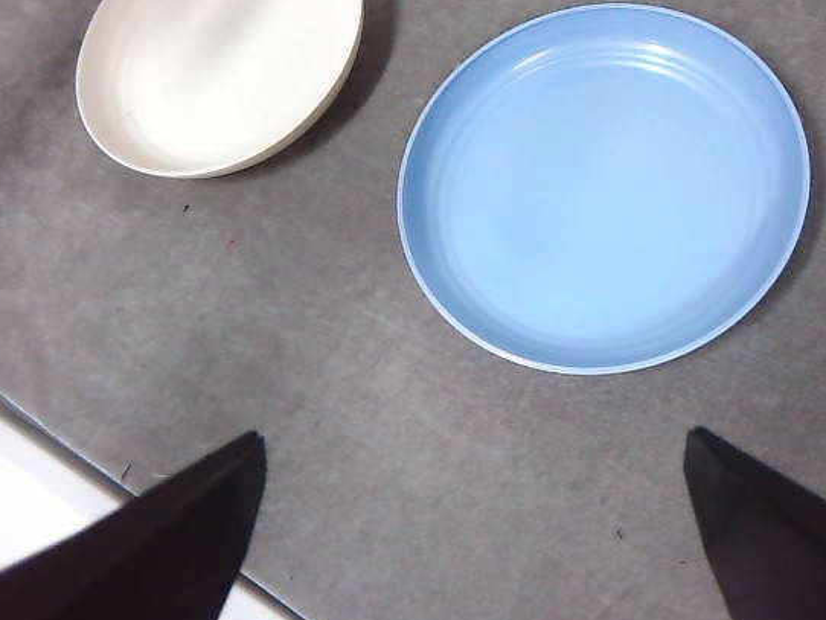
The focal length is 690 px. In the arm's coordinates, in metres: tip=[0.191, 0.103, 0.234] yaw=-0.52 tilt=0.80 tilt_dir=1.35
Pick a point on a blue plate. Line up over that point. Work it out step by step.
Blue plate: at (602, 183)
Spot straight below the gripper: (610, 524)
Error right in the image ≈ 0.009 m
Error up in the image ≈ 0.168 m
Image right, in the arm's axes = (cos(yaw), sin(yaw)) = (cos(-0.52), sin(-0.52)) = (0.868, -0.497)
Image up, in the arm's axes = (-sin(yaw), cos(yaw)) = (0.497, 0.868)
Move = error right × image right + error up × image up = 0.009 × (0.868, -0.497) + 0.168 × (0.497, 0.868) = (0.091, 0.141) m
Goal = tip + move = (0.191, 0.103) + (0.091, 0.141) = (0.282, 0.244) m
Length of the move = √(0.091² + 0.141²) = 0.168 m
Lined up to begin with (within 0.02 m)? 0.168 ≥ 0.02, so no
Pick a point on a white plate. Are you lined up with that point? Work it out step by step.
White plate: at (218, 46)
Spot straight below the gripper: (610, 524)
Error right in the image ≈ -0.227 m
Error up in the image ≈ 0.293 m
Image right, in the arm's axes = (cos(yaw), sin(yaw)) = (cos(-0.52), sin(-0.52)) = (0.868, -0.497)
Image up, in the arm's axes = (-sin(yaw), cos(yaw)) = (0.497, 0.868)
Move = error right × image right + error up × image up = -0.227 × (0.868, -0.497) + 0.293 × (0.497, 0.868) = (-0.051, 0.367) m
Goal = tip + move = (0.191, 0.103) + (-0.051, 0.367) = (0.140, 0.470) m
Length of the move = √((-0.051)² + 0.367²) = 0.371 m
Lined up (within 0.02 m)? 0.371 ≥ 0.02, so no
